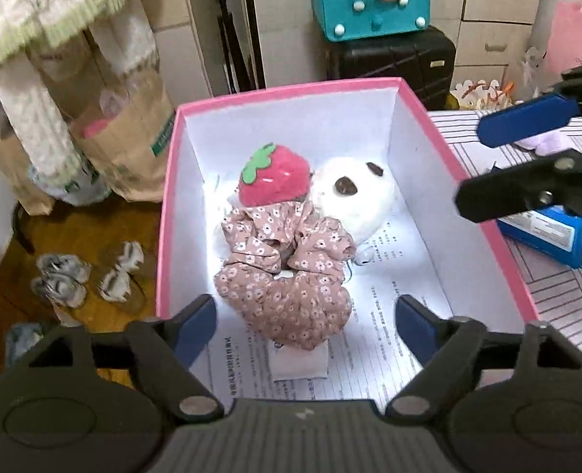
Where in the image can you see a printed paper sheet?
[388, 314]

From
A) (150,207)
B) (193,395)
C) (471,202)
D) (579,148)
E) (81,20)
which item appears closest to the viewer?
(193,395)

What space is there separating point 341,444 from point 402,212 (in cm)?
31.1

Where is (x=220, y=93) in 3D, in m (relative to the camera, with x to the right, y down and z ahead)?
(-0.261, -0.523, 1.247)

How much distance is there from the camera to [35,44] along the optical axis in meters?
0.508

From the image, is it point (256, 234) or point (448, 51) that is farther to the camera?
point (448, 51)

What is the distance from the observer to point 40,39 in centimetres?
50.6

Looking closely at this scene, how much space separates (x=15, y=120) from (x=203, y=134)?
22.57 inches

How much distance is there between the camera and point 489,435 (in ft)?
0.149

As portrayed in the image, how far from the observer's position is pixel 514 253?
0.304 meters

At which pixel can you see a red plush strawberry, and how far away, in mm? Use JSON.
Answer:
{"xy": [274, 175], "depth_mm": 276}

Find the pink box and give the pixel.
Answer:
(448, 212)

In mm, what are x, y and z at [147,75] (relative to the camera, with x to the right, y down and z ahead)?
(-430, -470, 941)

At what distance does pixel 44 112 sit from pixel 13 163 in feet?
1.569

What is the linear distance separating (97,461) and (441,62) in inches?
40.95

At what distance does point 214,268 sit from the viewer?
0.316 meters

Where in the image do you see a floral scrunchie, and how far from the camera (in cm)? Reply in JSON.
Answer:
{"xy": [286, 275], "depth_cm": 25.1}

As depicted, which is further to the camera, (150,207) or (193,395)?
(150,207)

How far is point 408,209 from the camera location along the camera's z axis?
33.8cm

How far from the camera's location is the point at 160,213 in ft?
3.966

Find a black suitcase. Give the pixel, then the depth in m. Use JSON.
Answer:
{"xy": [395, 60], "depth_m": 0.819}

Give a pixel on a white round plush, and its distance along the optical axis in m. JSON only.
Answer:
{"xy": [354, 198], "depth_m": 0.276}

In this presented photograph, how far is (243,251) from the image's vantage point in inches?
9.22
